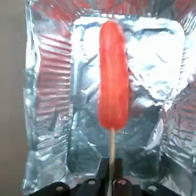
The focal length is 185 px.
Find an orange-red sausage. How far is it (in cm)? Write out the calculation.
Location: (113, 75)
Edges: (112, 128), (115, 22)
Size in the image = √((115 - 112)² + (128 - 22)²) = 106 px
Actual size ≈ 9.3 cm
Distance = focal length · actual size / size in the image = 185 · 9.3 / 106 = 16.2 cm
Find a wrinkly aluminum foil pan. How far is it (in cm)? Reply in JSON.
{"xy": [51, 111], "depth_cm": 16.4}
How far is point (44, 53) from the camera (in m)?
0.150
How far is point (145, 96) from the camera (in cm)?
18.6
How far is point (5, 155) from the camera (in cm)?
20.5
